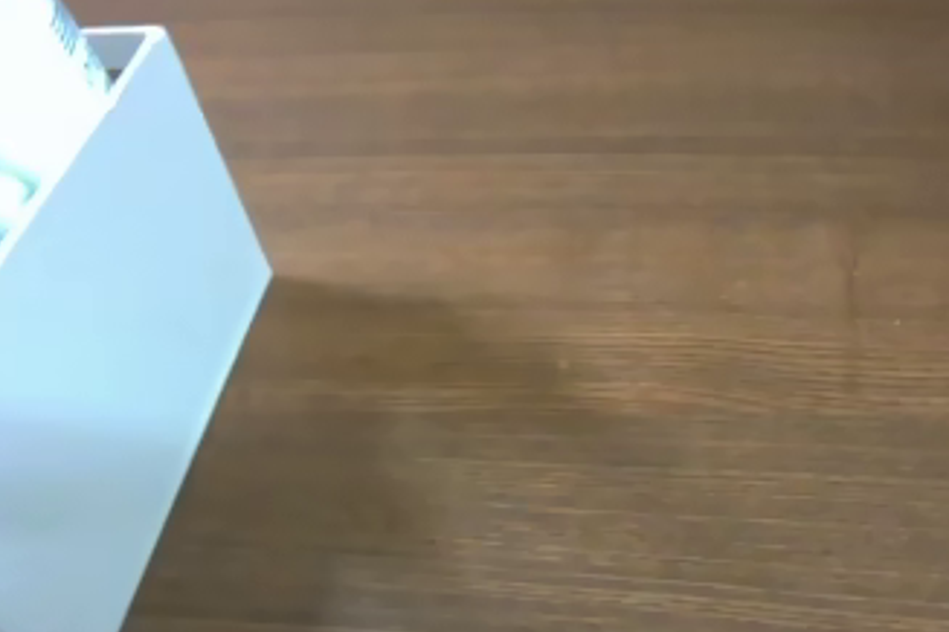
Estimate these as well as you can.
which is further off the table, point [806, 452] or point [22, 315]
Point [22, 315].
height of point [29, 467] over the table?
~5.9 centimetres.
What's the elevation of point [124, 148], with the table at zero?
~8.9 centimetres.
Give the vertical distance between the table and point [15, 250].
~9.9 centimetres.
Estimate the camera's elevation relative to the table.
~24.1 centimetres.
